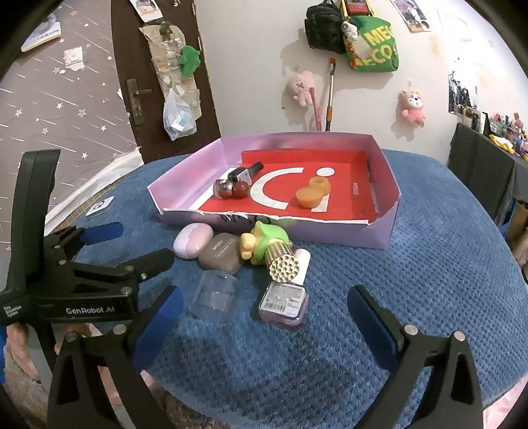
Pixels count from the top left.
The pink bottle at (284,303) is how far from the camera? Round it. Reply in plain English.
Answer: Close to 15 cm.
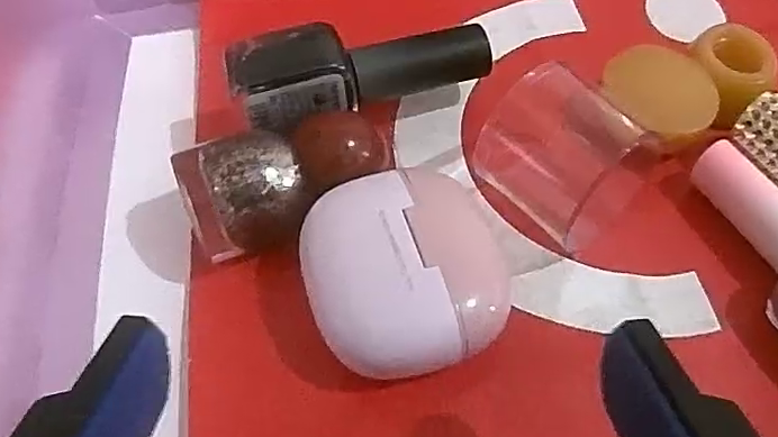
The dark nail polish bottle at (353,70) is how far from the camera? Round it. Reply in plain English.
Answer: Close to 19 cm.
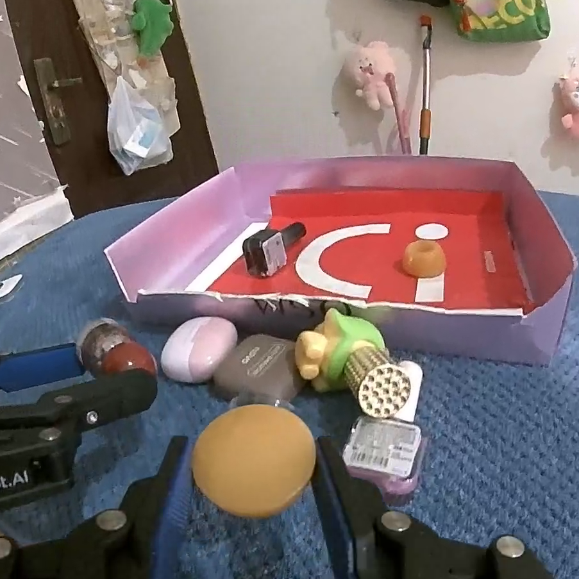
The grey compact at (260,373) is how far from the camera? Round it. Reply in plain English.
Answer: Close to 22 cm.
